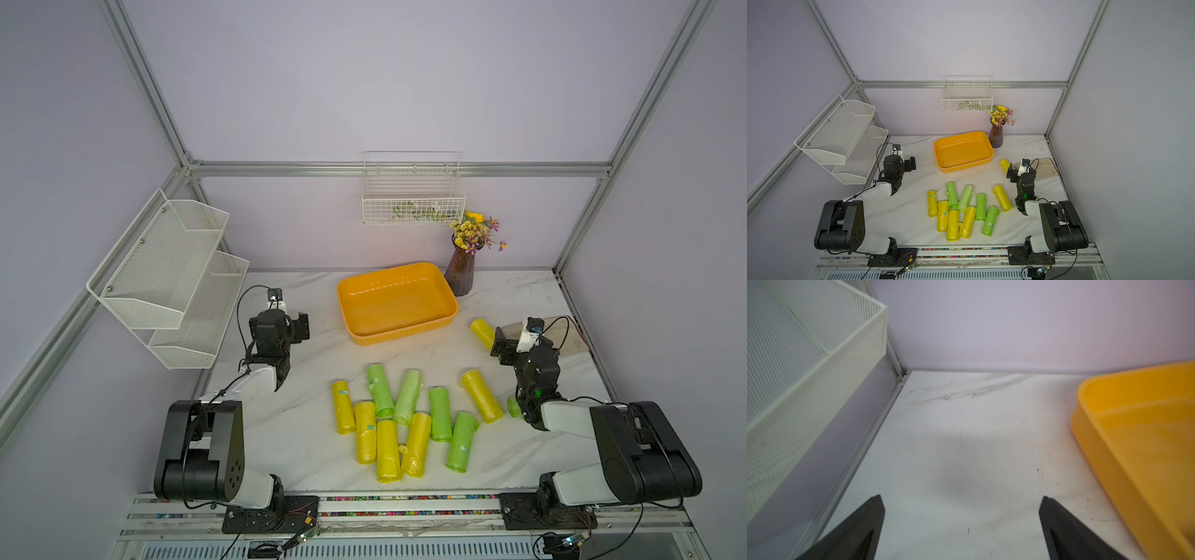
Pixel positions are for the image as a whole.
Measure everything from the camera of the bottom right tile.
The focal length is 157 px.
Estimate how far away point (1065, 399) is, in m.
0.31
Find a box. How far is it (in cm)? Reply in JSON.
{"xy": [1135, 448], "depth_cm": 23.8}
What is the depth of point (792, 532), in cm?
21.1
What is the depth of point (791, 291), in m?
0.16
